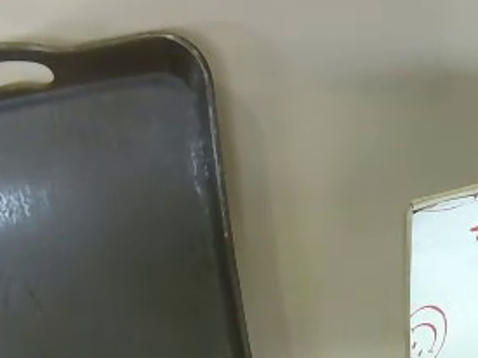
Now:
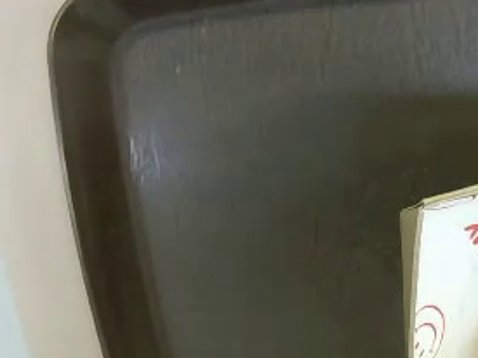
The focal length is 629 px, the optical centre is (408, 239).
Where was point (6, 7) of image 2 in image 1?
out of view
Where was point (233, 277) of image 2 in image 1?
out of view
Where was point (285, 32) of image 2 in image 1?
out of view
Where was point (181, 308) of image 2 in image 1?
out of view
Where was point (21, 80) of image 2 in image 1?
out of view
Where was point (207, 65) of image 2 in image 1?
out of view
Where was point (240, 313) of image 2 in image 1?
out of view
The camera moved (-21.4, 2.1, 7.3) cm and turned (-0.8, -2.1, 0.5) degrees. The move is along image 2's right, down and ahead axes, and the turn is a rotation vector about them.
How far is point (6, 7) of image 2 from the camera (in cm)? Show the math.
In image 1: out of view, so can't triangulate
Depth by eye ≈ 25.6 cm
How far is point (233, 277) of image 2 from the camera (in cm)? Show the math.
In image 1: out of view, so can't triangulate
Depth by eye ≈ 28.8 cm
